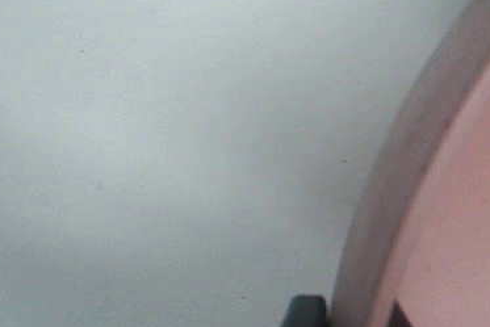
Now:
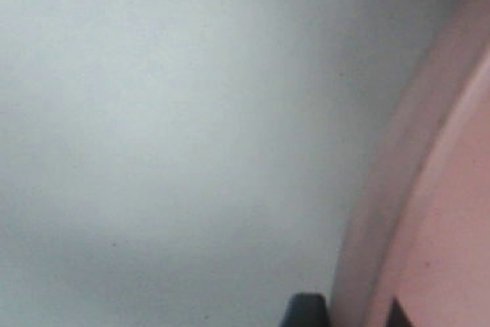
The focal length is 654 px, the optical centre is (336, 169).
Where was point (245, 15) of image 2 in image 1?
out of view
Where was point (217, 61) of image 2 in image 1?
[419, 21]
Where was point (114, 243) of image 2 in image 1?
[338, 169]
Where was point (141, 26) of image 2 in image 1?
out of view
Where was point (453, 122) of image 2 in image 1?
moved
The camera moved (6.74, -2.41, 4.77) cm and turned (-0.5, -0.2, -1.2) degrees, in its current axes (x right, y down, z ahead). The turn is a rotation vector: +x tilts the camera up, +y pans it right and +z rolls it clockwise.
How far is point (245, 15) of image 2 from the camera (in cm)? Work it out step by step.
Match in image 1: out of view, so can't triangulate
Depth by eye ~ 19.2 cm
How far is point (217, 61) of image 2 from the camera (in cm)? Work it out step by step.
Match in image 1: (419, 21)
Lens distortion: small
With the camera's turn undone = (419, 21) rotated by (0.5, 0.2, 1.2) degrees = (425, 17)
Parallax in x = 425 - 217 = 208 px
Pixels from centre = 425 - 336 = 89 px
Depth = (focal length * move right - pixels from centre * move ahead) / parallax = (654 * 6.74 - 89 * 4.77) / 208 = (4407.96 - 424.53) / 208 = 3983.43 / 208 = 19.2 cm
